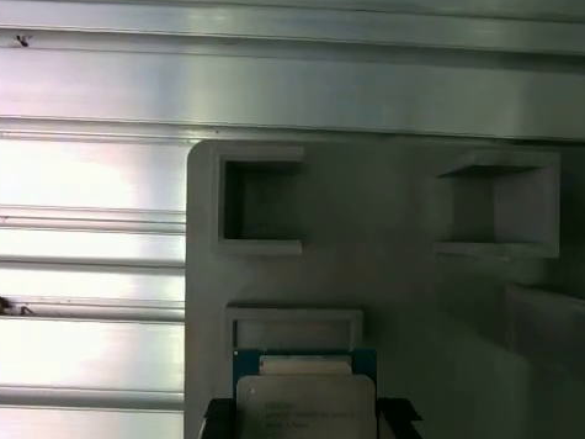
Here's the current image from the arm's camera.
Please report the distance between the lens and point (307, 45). 221 millimetres.
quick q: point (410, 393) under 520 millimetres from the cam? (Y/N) Y.
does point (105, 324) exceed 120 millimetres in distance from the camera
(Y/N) Y.
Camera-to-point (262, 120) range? 218 millimetres.
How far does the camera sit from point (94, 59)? 215 millimetres.
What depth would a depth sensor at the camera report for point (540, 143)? 226 millimetres.
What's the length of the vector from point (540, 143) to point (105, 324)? 213 millimetres.
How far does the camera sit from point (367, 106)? 221 millimetres.
